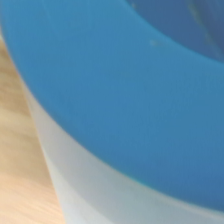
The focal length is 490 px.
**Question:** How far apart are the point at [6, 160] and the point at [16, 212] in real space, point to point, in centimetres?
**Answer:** Approximately 4.2 centimetres.

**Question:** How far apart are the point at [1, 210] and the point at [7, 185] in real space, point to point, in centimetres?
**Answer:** Approximately 2.0 centimetres.

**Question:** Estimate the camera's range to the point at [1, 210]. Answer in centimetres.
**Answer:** I'd estimate 40.8 centimetres.

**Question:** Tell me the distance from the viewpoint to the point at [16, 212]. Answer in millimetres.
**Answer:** Depth: 408 millimetres.

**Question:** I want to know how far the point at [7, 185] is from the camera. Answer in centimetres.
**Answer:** I'd estimate 41.3 centimetres.

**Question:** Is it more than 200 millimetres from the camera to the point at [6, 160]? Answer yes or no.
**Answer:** yes

